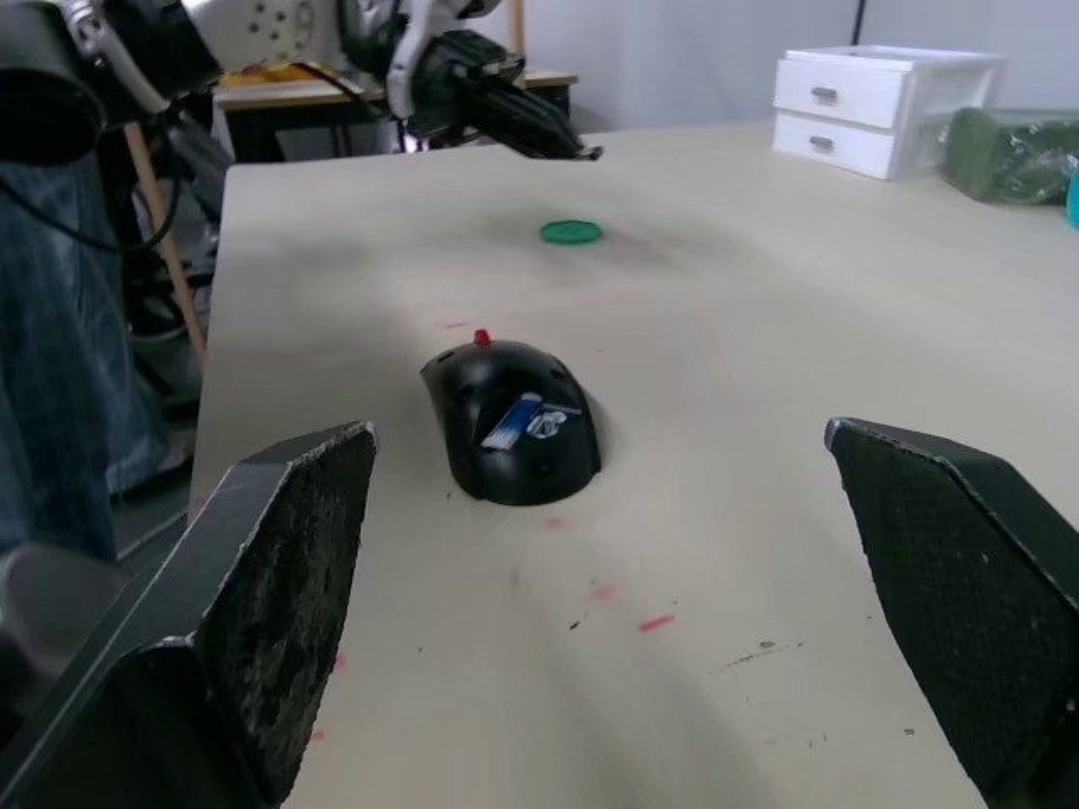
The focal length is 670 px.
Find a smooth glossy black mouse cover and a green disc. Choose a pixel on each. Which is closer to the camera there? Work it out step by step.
Smooth glossy black mouse cover: pixel (511, 405), depth ~ 25.8 cm
Green disc: pixel (570, 231), depth ~ 52.5 cm
Comparison: 25.8 < 52.5
Closer to the camera: smooth glossy black mouse cover
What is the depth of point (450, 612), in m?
0.21
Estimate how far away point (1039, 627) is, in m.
0.06
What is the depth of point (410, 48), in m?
0.36
